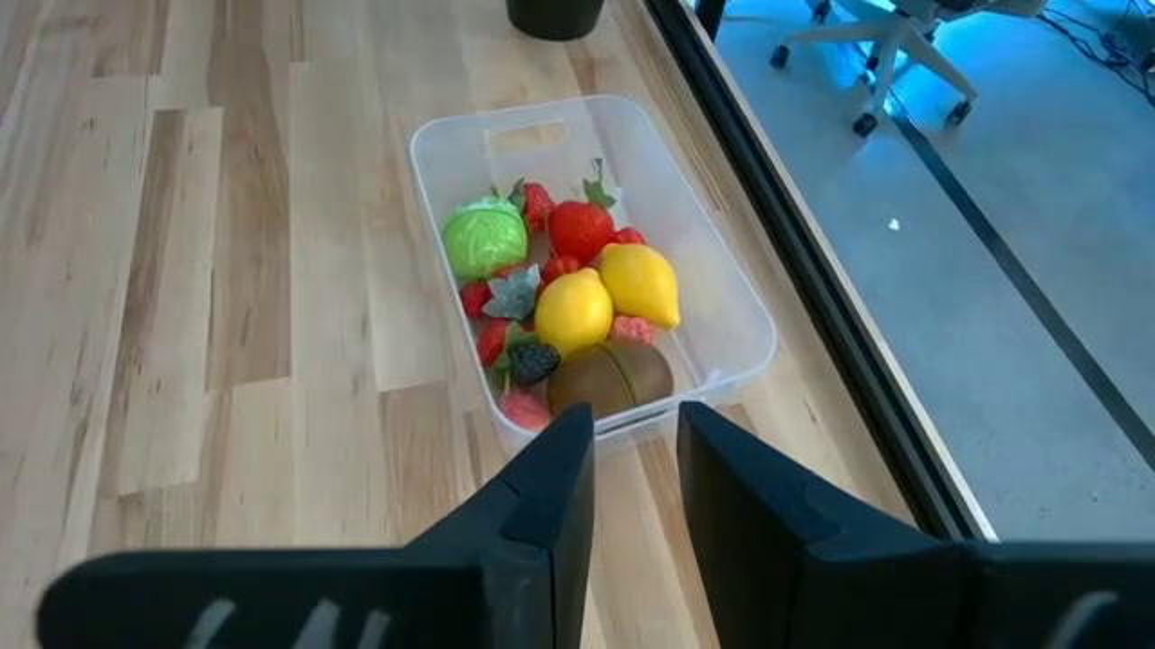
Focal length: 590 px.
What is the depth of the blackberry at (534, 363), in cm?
32.0
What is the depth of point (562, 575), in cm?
6.6
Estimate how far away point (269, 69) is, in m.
0.440
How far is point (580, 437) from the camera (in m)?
0.089
